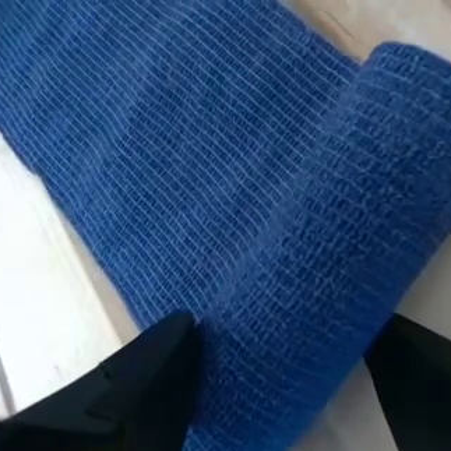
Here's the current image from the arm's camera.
In the robot's wrist image, does the tool tip move up or down to aim at the roll at <362, 265>?
A. up
B. down
A
How far is the roll at <362, 265> displaced sideways from the gripper fingers?
Right by 11 mm
